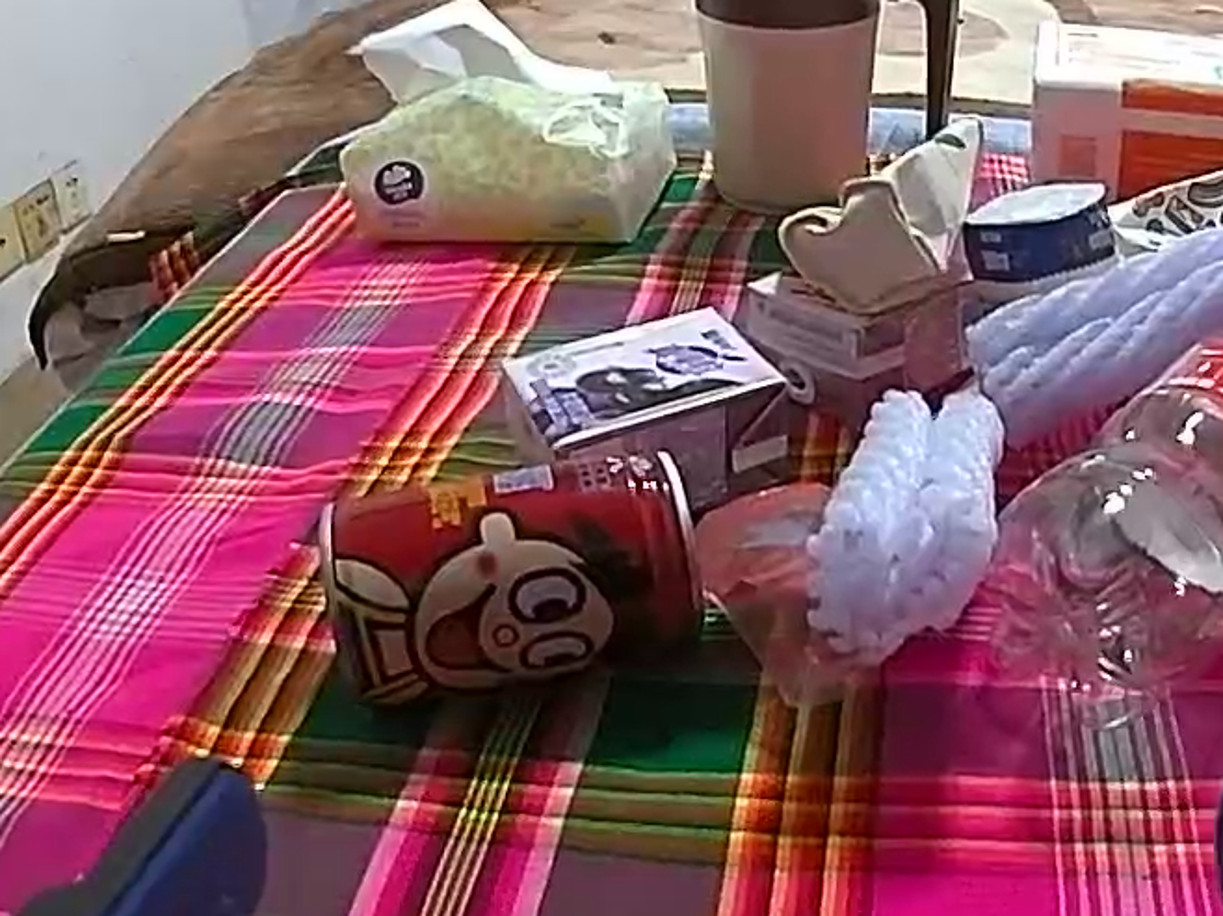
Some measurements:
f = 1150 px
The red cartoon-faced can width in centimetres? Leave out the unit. 4.8
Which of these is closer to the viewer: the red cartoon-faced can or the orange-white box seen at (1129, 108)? red cartoon-faced can
